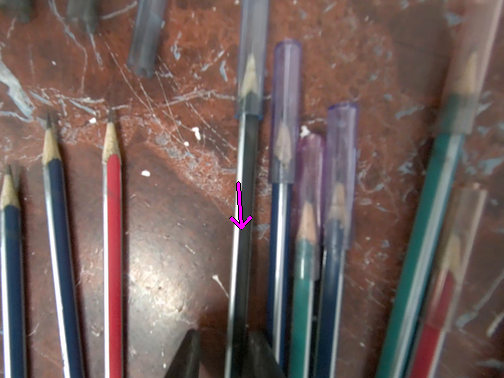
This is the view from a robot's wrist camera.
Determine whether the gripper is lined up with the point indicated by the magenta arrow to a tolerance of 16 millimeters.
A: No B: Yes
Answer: A: No
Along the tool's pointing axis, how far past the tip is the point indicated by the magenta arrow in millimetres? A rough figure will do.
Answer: 14 millimeters
